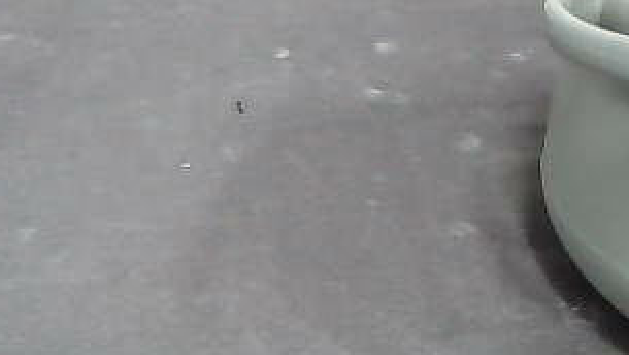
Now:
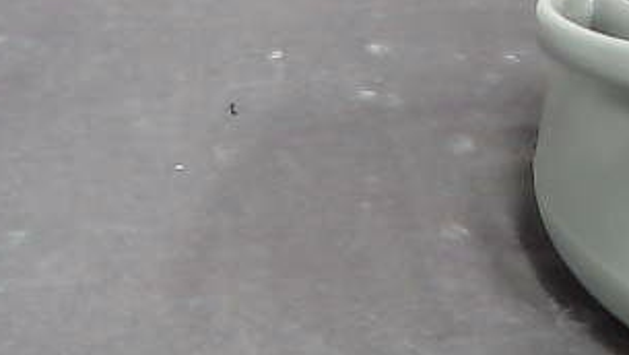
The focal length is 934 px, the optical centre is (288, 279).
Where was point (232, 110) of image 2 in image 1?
[238, 108]
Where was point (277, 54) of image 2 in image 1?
[283, 53]
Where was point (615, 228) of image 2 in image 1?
[623, 225]
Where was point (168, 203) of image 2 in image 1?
[175, 201]
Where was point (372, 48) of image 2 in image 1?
[378, 46]
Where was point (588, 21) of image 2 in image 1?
[596, 19]
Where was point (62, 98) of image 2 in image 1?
[70, 96]
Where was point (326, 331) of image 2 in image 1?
[334, 328]
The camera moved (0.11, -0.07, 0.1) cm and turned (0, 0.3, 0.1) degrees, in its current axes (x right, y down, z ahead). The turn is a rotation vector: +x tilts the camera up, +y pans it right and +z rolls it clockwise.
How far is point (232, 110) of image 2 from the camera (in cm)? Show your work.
Same point in image 1: (238, 108)
Lens distortion: small
With the camera's turn undone = (238, 108) rotated by (0, -0.3, -0.1) degrees = (233, 108)
Disparity in y = 108 - 110 = -2 px, too small to triangulate
Depth ~ 52.0 cm
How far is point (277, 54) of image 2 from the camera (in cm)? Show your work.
Same point in image 1: (283, 53)
Lens distortion: small
With the camera's turn undone = (283, 53) rotated by (0, -0.3, -0.1) degrees = (278, 53)
Disparity in x = 278 - 277 = 1 px, too small to triangulate
Depth ~ 58.8 cm
